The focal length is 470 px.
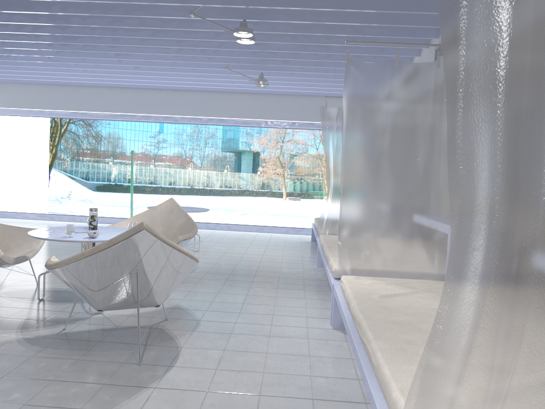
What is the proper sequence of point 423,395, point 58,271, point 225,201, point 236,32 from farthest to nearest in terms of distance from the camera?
point 225,201 → point 236,32 → point 58,271 → point 423,395

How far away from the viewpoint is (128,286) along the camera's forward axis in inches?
105

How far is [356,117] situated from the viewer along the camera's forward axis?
3214 mm

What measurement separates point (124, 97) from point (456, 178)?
317 inches

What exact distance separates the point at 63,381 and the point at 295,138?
8.18 m

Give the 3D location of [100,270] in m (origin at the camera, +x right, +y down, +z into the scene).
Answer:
(-0.93, 0.36, 2.55)

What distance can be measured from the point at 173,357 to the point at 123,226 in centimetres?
232

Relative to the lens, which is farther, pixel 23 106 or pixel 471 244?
pixel 23 106

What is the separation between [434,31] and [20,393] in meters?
4.47

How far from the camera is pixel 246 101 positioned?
27.0 ft

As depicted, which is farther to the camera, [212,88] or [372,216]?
[212,88]

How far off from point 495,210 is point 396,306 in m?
1.50

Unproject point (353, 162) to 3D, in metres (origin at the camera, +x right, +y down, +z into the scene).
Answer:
(0.56, -0.29, 3.25)

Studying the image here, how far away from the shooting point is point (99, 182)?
10.3 meters

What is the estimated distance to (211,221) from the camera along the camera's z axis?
1020 cm

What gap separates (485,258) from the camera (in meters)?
1.04

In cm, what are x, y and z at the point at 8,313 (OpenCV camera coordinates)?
(-182, 75, 325)

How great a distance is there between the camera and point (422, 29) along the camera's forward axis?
461cm

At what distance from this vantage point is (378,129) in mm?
3236

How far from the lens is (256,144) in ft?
33.0

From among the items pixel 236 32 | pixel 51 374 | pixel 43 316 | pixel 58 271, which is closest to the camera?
pixel 51 374

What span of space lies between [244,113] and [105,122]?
367 centimetres

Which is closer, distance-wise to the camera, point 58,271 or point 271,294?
point 58,271
